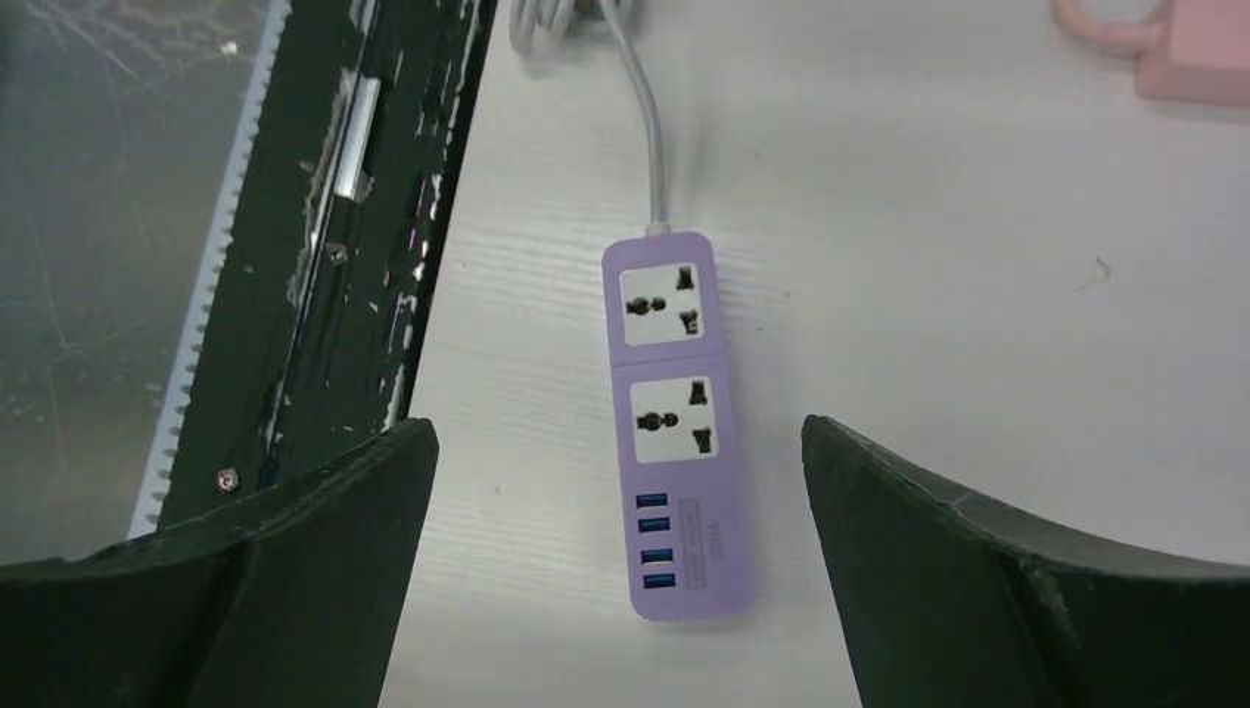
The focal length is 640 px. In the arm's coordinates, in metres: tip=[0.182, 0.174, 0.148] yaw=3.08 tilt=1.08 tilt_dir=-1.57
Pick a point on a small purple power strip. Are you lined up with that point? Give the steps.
Small purple power strip: pixel (692, 575)
Spot straight below the gripper: (650, 449)
Error right in the image ~ 0.016 m
Error up in the image ~ -0.050 m
Image right, in the arm's axes = (cos(yaw), sin(yaw)) = (cos(3.08), sin(3.08)) = (-0.998, 0.062)
Image up, in the arm's axes = (-sin(yaw), cos(yaw)) = (-0.062, -0.998)
Move = error right * image right + error up * image up = 0.016 * (-0.998, 0.062) + (-0.050) * (-0.062, -0.998) = (-0.013, 0.051) m
New position = tip + move = (0.182, 0.174) + (-0.013, 0.051) = (0.169, 0.225) m
Length of the move = sqrt((-0.013)**2 + 0.051**2) = 0.053 m
Lined up (within 0.02 m)? 0.053 >= 0.02, so no
